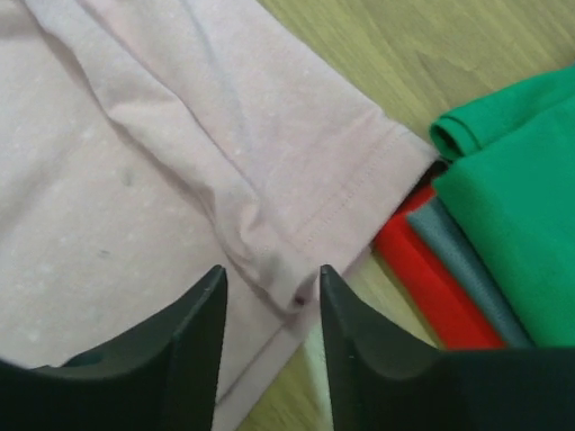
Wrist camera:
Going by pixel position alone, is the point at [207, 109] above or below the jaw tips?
above
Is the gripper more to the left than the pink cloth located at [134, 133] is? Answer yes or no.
no
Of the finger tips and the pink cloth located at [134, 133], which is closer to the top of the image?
the pink cloth located at [134, 133]
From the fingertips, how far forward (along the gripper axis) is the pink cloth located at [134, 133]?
6.8 cm
